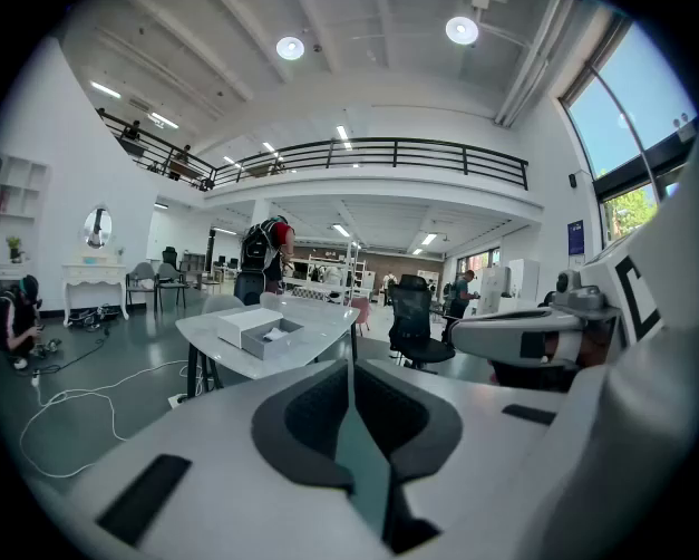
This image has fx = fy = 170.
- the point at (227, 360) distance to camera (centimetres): 43
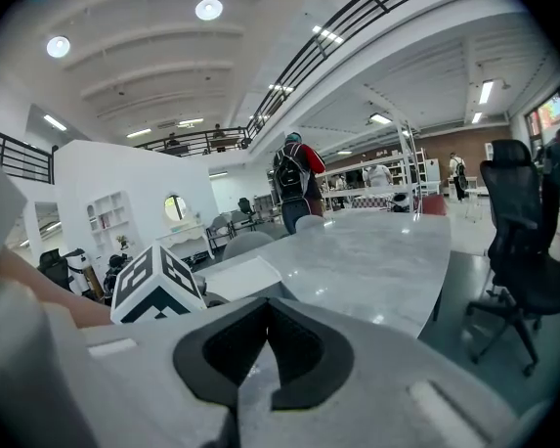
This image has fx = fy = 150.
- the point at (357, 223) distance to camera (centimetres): 79
